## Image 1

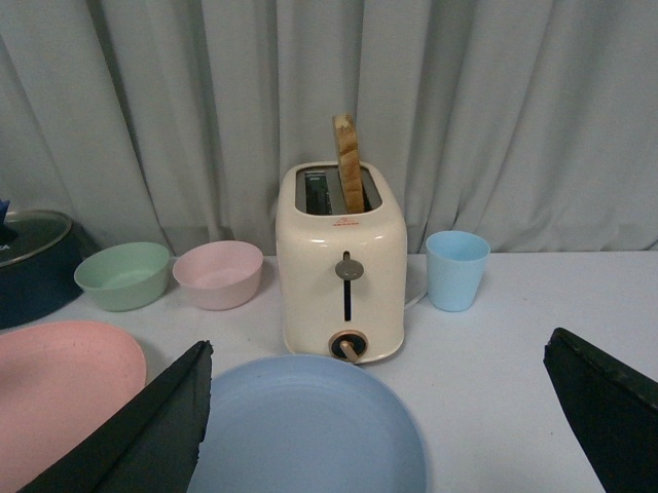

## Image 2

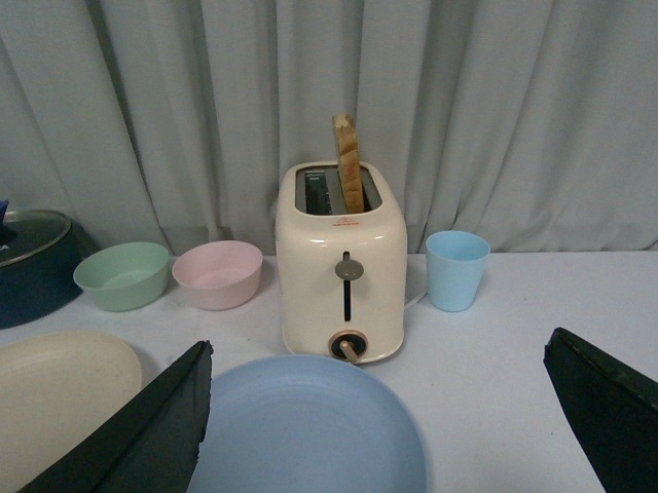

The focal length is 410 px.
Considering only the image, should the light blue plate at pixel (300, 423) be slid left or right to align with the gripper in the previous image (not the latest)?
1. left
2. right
2.
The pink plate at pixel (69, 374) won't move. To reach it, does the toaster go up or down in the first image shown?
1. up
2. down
2.
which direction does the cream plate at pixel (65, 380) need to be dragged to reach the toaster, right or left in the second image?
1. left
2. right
2.
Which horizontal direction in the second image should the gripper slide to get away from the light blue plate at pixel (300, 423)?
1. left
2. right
2.
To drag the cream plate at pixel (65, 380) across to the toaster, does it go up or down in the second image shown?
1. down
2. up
2.
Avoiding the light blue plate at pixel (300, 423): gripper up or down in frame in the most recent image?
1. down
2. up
2.
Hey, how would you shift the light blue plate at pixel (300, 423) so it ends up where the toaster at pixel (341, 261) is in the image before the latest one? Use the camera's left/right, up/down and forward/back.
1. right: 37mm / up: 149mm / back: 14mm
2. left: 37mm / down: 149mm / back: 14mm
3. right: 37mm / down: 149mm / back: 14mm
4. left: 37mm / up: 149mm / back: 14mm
1.
